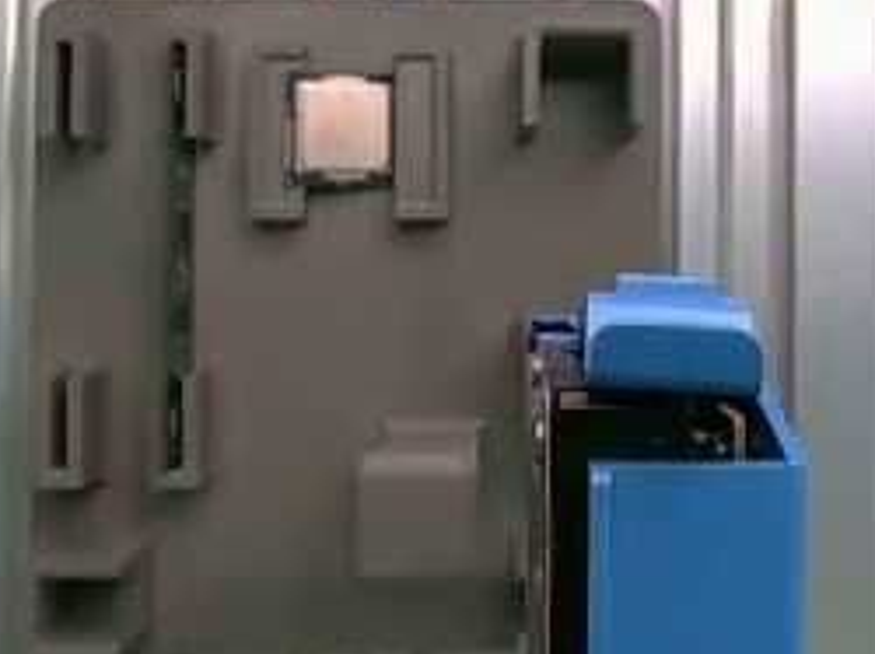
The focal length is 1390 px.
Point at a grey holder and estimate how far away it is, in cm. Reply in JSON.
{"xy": [316, 204], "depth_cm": 45.5}
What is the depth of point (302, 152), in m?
0.45
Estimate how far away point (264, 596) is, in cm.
45.0
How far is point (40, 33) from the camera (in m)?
0.43
